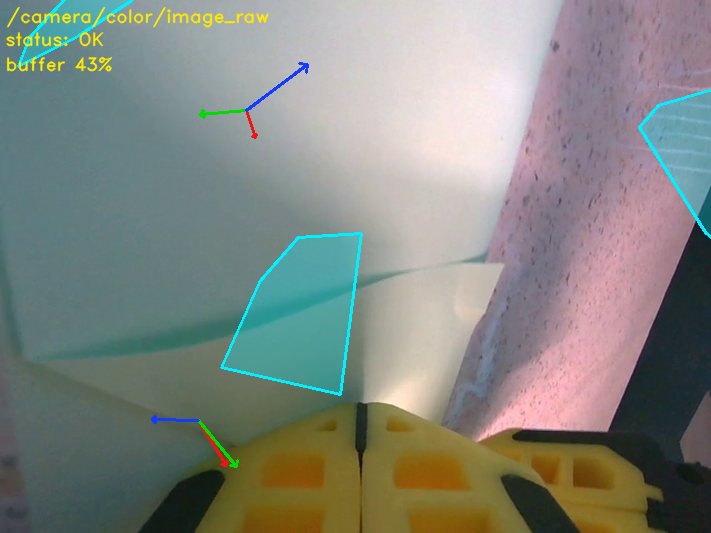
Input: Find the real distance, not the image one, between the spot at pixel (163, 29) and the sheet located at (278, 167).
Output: 2.1 cm.
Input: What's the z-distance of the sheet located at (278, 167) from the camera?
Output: 6.0 cm.
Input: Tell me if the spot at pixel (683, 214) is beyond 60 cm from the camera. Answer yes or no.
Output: No.
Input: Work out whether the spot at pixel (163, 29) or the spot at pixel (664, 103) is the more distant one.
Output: The spot at pixel (664, 103).
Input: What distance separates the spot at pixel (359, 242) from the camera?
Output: 7.7 cm.
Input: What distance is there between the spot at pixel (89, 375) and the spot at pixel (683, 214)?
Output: 45.3 cm.
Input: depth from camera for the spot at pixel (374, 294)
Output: 8.5 cm.
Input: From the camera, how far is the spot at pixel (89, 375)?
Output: 5.1 cm.
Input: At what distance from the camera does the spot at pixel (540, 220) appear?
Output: 13.6 cm.
